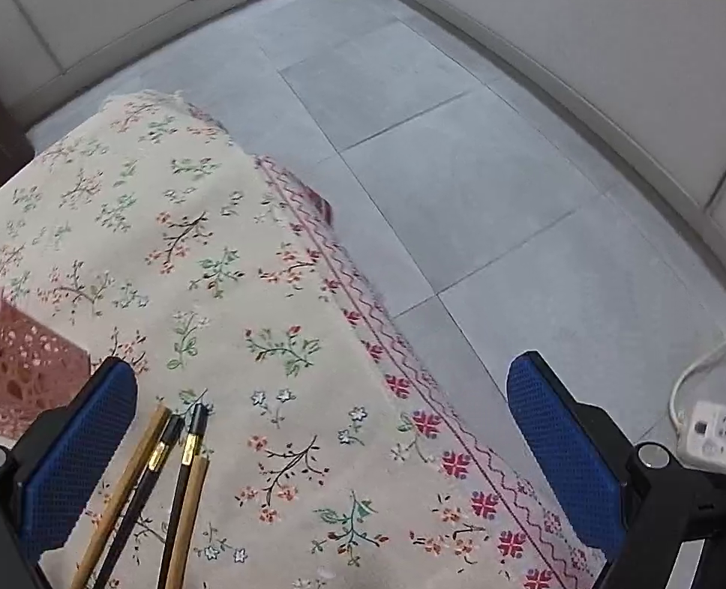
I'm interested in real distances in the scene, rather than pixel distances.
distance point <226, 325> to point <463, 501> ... 190 mm
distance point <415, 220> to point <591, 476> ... 582 mm
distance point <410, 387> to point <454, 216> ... 411 mm
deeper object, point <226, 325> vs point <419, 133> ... point <419, 133>
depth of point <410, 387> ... 266 mm
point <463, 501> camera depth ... 227 mm
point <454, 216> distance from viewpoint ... 630 mm
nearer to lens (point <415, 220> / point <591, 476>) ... point <591, 476>
